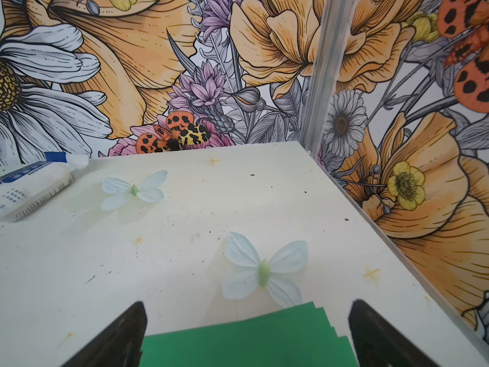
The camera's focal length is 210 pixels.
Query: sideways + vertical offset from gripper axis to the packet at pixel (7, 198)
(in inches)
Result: Shift 12.3 in left and 1.4 in down.
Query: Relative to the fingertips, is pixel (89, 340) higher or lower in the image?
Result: In the image, pixel (89, 340) appears lower than the fingertips.
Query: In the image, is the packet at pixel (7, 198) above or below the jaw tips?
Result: In the image, the packet at pixel (7, 198) is above the jaw tips.
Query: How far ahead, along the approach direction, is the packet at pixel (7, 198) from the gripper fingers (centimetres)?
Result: Still 16.8 cm.
